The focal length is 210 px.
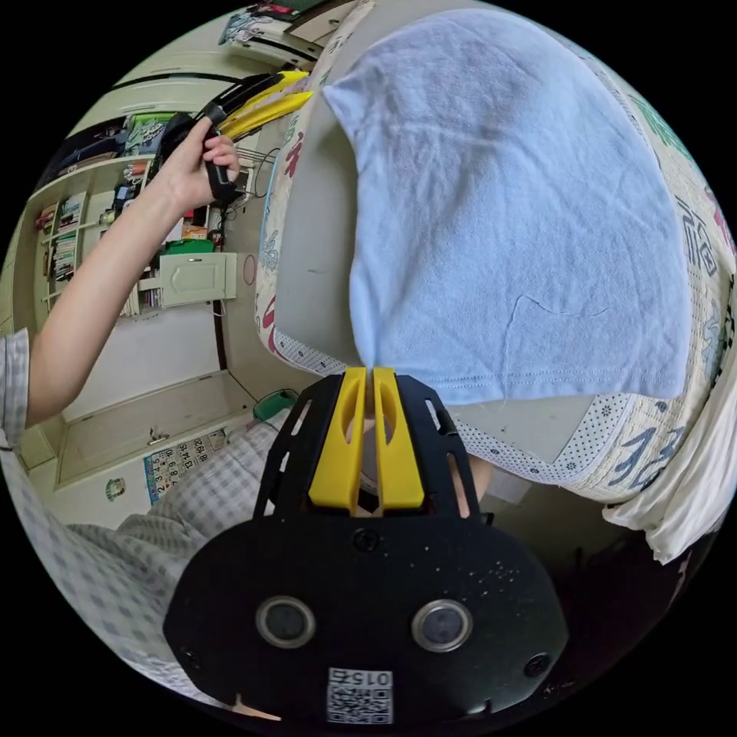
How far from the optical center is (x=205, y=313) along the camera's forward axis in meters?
2.172

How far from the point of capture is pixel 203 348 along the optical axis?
93.77 inches

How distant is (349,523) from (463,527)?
30mm

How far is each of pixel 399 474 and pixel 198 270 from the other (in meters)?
2.452

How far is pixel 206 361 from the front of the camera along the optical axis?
8.217 ft

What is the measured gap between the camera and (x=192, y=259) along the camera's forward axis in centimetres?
143.7

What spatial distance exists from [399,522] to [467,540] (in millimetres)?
19

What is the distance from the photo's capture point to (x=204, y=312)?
215.5 cm

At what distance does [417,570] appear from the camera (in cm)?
3.8

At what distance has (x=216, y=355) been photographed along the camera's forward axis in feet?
8.455

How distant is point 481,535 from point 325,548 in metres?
0.041

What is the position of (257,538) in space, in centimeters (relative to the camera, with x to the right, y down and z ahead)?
(-2.9, 4.2, 4.3)

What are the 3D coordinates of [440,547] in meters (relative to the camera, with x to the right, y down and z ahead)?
(0.018, 0.042, 0.042)

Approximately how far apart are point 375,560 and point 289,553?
0.071ft

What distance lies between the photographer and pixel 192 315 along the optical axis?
2.044 meters

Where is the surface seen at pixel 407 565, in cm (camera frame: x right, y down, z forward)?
(0.9, 4.5, 3.9)

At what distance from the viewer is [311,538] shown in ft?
0.146
